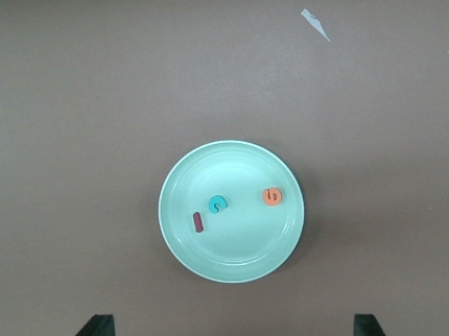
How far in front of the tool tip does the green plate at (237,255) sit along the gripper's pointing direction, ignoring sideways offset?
about 405 millimetres
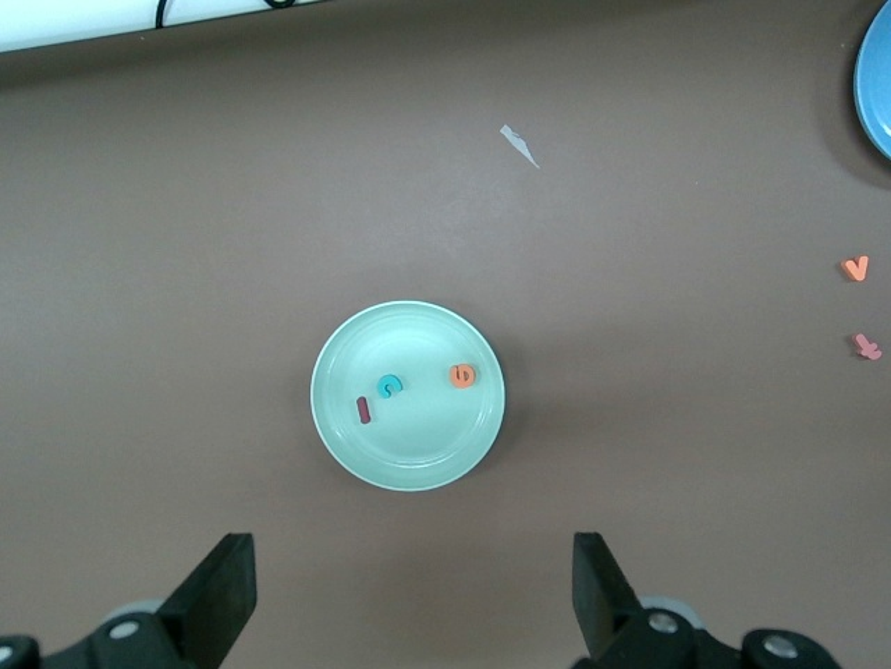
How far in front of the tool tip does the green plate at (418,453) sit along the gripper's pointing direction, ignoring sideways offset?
about 405 millimetres
